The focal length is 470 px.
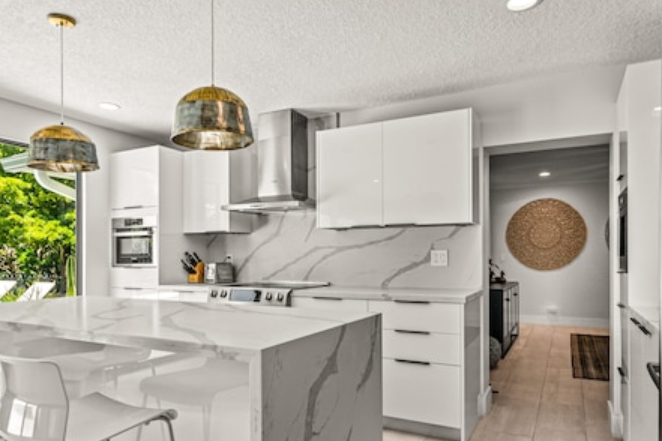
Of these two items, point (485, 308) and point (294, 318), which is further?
point (485, 308)

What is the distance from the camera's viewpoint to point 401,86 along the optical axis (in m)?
3.46

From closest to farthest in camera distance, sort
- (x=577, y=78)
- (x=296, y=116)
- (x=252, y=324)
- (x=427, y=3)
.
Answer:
(x=252, y=324), (x=427, y=3), (x=577, y=78), (x=296, y=116)

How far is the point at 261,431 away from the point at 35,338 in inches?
54.4

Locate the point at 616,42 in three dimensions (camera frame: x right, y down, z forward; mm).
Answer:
(1639, -1014, 2799)

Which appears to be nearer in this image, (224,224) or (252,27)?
(252,27)

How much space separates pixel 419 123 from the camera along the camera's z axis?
10.9 feet

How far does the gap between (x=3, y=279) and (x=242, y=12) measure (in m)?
2.83

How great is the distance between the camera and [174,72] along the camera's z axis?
3.19 m

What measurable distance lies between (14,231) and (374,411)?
133 inches

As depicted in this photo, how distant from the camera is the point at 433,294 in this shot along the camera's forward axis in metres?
2.97

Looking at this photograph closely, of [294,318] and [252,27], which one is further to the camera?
[252,27]

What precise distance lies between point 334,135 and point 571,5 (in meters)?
1.76

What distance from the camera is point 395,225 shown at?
3451mm

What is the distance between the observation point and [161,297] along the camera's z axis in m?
4.06

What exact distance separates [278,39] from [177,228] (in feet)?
7.53

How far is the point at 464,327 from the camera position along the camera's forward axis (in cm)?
283

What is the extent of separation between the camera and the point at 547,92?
11.0 ft

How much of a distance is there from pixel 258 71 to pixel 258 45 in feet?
1.26

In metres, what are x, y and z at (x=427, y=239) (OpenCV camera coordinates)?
(0.74, 0.15, 3.65)

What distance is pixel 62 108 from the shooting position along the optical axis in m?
3.76

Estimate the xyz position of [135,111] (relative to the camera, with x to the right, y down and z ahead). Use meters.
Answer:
(-1.63, -0.90, 4.02)

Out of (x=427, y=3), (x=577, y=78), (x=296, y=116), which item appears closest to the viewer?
(x=427, y=3)
